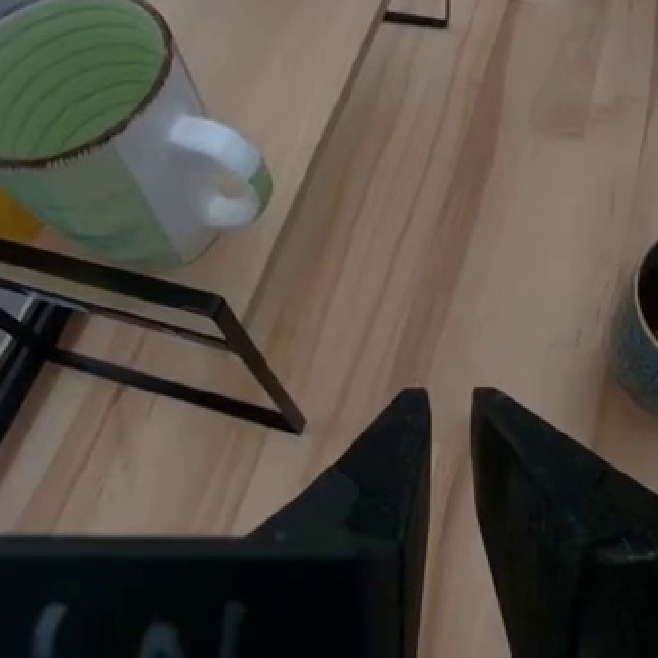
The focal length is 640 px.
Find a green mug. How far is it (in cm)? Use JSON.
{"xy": [73, 112], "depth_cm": 26.9}
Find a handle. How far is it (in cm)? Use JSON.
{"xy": [204, 137], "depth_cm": 23.7}
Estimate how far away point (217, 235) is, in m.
0.314
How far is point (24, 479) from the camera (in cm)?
42.2
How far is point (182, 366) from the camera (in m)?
0.450
